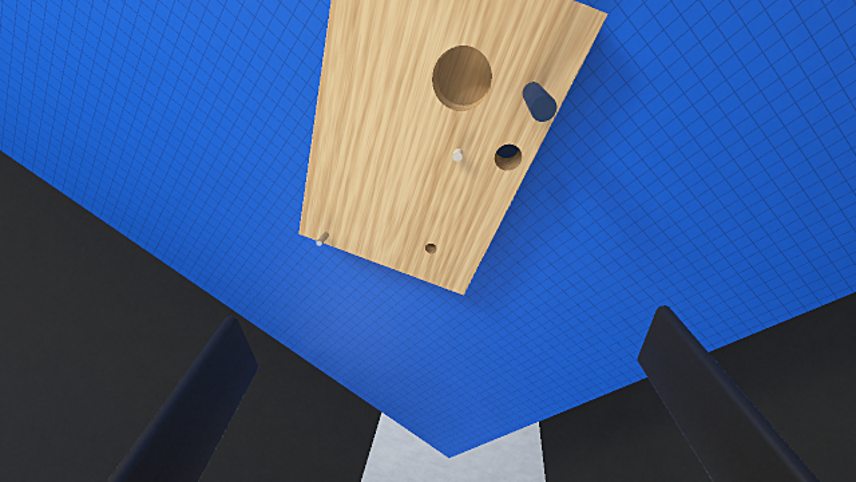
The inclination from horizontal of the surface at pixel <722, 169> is 0 deg.
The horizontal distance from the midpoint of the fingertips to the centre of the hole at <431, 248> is 2.6 in.
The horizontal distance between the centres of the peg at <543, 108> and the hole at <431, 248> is 4.8 in.
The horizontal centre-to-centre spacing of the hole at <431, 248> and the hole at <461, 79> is 4.5 in.
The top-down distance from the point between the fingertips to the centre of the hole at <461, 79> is 2.0 in.
